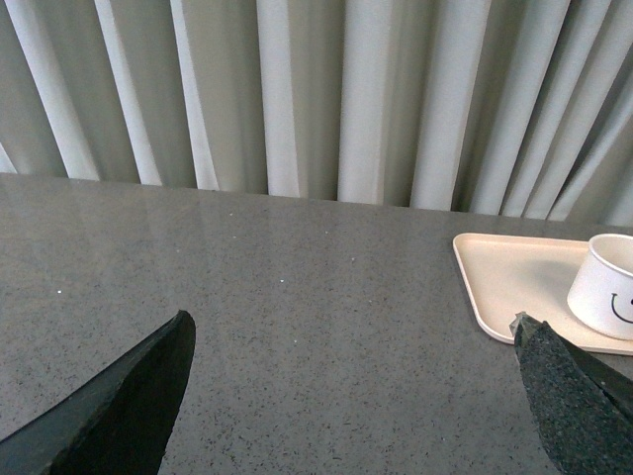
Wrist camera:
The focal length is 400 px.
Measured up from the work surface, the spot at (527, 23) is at 0.289 m.
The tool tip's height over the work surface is 0.234 m.
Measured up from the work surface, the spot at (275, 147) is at 0.094 m.
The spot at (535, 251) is 0.000 m above the work surface.
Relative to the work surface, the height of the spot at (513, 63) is 0.239 m.
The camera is 0.305 m above the work surface.
